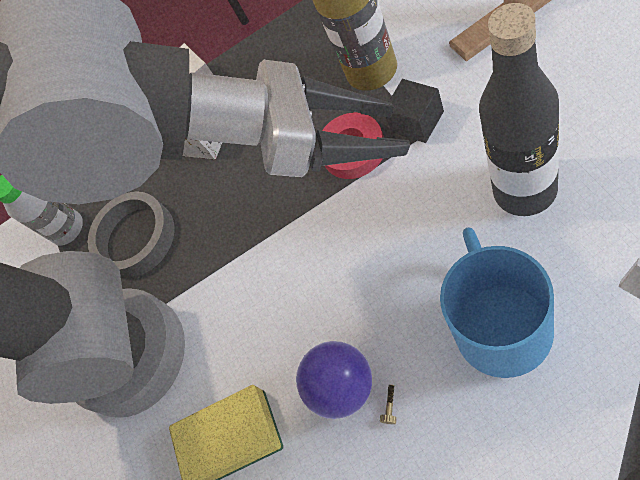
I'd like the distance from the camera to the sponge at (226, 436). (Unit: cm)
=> 59.0 cm
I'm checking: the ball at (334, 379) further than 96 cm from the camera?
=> nope
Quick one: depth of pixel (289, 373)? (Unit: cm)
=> 62.7 cm
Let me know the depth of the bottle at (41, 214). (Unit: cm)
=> 72.7 cm
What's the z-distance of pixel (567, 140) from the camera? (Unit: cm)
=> 63.8 cm
